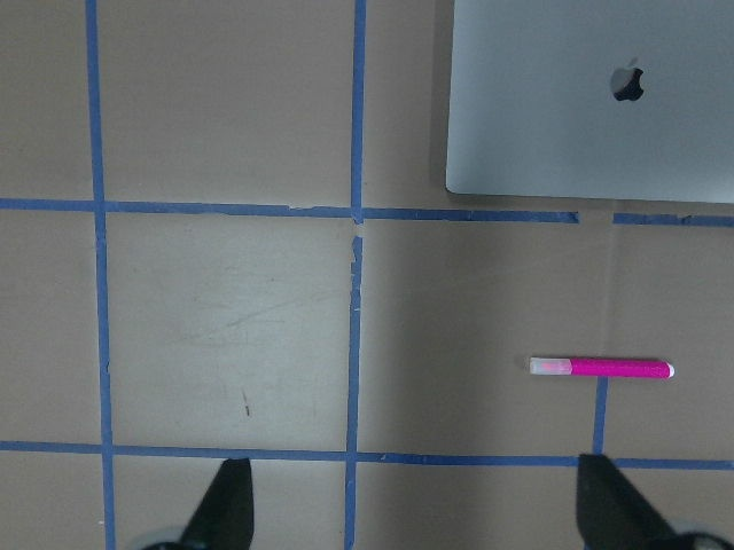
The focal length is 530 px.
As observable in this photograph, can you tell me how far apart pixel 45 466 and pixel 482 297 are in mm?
467

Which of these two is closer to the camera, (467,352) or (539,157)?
(539,157)

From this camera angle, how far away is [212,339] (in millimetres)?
514

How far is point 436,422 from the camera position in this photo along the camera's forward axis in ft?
1.716

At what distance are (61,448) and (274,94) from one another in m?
0.406

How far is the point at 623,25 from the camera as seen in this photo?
0.465 metres

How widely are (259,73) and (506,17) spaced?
22.4 cm

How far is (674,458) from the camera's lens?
52.7 cm

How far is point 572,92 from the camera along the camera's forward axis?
1.551 ft

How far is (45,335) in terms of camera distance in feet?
1.688

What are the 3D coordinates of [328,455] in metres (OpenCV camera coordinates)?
(-0.041, 0.177, 0.528)

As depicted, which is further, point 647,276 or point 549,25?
point 647,276

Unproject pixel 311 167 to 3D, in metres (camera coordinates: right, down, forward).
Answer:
(-0.054, -0.101, 0.492)

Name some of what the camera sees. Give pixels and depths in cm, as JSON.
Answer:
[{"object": "pen", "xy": [599, 369], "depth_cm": 50.4}]

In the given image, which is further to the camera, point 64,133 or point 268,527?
point 268,527

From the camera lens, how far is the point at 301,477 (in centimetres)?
53.1

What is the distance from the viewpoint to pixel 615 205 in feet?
1.620

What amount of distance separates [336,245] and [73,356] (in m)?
0.279
